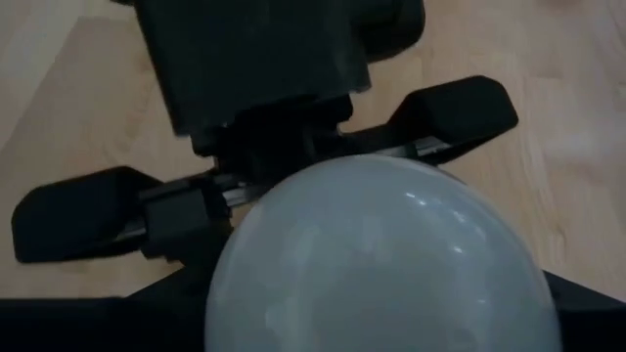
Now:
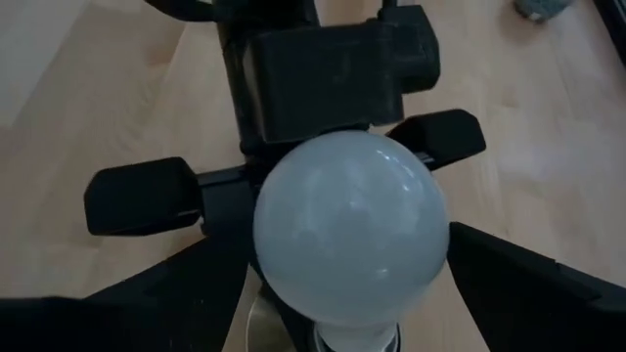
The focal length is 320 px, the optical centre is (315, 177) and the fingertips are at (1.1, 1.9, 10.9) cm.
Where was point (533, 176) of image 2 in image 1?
[587, 159]
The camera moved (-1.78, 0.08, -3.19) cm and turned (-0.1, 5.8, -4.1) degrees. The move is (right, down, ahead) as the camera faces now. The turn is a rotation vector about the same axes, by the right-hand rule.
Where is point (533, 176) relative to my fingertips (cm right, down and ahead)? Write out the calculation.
Same point in image 1: (587, 159)
Lens distortion: small
With the camera's turn undone = (587, 159) rotated by (0.1, -5.8, 4.1) degrees = (536, 177)
Parallax in x = 536 - 533 = 3 px, too small to triangulate
Depth ≈ 29.5 cm
Right of the camera ≈ 20.4 cm
Down from the camera ≈ -0.1 cm
From the fingertips = (right, down, depth) - fingertips = (20.4, -0.1, 29.5) - (1.1, 1.9, 10.9) = (19.3, -2.0, 18.6) cm
Is that point where the fingertips would close? no
